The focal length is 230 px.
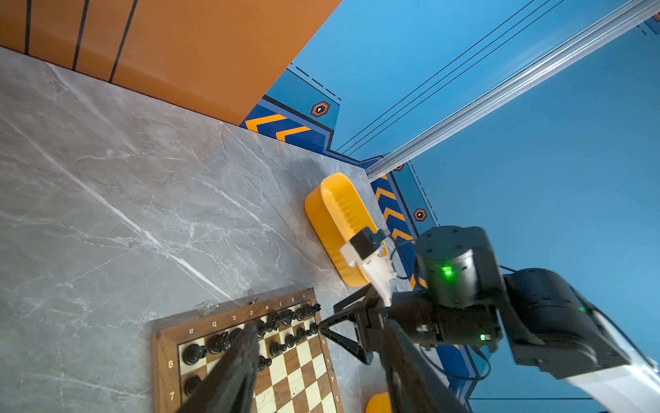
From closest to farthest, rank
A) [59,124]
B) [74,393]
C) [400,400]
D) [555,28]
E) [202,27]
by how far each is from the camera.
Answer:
1. [400,400]
2. [74,393]
3. [59,124]
4. [202,27]
5. [555,28]

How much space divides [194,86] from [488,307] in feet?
1.608

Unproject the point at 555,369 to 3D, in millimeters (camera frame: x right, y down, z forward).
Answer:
(205, 137, 203)

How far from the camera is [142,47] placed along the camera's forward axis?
11.97 inches

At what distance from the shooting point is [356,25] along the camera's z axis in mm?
378

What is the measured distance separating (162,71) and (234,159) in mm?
154

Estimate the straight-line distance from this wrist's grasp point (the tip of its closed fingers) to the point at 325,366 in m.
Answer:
0.332

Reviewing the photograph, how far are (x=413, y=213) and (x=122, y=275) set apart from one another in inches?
32.35

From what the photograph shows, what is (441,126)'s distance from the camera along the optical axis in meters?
0.782

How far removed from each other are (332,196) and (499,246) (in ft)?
1.754

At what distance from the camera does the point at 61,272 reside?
21.0 cm

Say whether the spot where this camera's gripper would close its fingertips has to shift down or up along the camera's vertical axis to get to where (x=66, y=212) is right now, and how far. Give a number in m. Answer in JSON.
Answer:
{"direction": "up", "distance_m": 0.041}

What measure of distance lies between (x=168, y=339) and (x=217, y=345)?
5.0 cm

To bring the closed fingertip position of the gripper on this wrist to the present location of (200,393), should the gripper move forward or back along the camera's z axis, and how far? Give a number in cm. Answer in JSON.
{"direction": "back", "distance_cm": 3.3}

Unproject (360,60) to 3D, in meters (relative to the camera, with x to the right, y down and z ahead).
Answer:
(0.073, -0.254, 0.443)

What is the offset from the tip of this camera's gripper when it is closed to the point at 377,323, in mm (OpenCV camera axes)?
(66, 81, 176)

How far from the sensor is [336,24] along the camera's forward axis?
0.364m

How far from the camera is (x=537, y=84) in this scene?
664mm

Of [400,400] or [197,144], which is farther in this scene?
[197,144]

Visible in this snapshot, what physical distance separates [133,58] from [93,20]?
0.164 feet

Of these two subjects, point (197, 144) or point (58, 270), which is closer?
point (58, 270)

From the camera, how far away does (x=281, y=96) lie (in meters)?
0.456

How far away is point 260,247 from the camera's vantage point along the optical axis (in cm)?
38.5

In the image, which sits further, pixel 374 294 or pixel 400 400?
pixel 374 294

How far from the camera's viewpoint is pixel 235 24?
31.7 cm

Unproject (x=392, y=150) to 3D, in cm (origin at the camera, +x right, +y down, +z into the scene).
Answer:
(26.2, -18.0, 86.0)

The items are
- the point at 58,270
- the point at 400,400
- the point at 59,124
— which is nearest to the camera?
the point at 400,400
